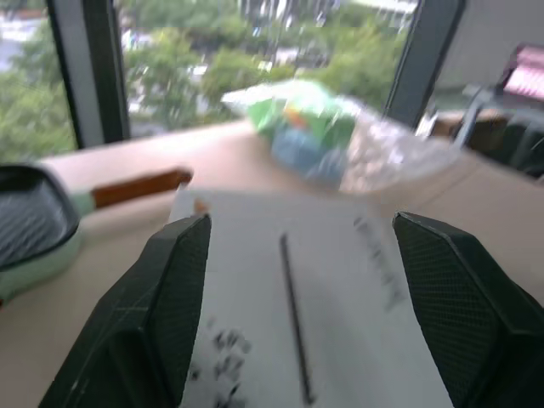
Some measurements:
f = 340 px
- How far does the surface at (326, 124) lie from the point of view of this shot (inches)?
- ~20.1in
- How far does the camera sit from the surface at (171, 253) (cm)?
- ~7.1cm
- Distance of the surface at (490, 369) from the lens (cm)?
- ~6.1cm
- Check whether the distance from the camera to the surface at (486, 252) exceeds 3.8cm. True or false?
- True
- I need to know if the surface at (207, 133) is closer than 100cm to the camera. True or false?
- True
